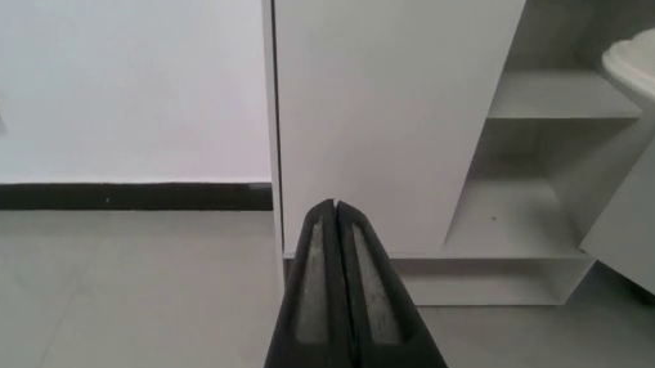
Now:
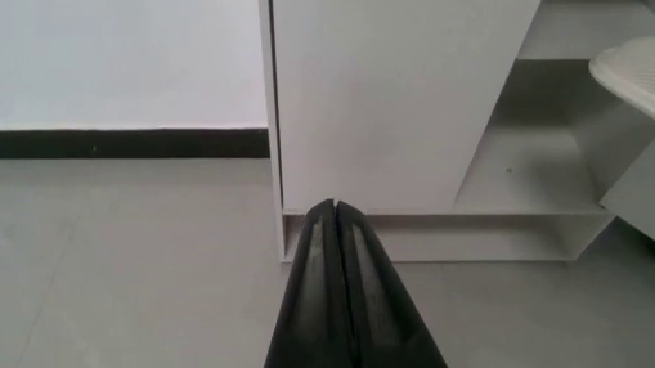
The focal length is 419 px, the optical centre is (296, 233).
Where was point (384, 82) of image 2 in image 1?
[374, 137]
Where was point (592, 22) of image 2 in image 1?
[555, 88]
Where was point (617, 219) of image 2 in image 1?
[597, 263]
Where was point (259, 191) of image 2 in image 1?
[261, 240]
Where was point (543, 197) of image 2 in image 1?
[527, 242]
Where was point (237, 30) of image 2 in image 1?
[244, 95]
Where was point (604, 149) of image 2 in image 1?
[578, 198]
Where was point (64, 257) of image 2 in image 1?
[74, 301]
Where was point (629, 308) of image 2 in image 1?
[620, 350]
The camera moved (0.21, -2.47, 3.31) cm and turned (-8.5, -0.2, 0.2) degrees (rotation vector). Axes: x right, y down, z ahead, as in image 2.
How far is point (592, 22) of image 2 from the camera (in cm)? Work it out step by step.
Match in image 1: (555, 88)
Lens distortion: too large to triangulate
Depth ≈ 41.1 cm
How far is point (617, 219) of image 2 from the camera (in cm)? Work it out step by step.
Match in image 1: (597, 263)
Lens distortion: too large to triangulate
Depth ≈ 63.6 cm
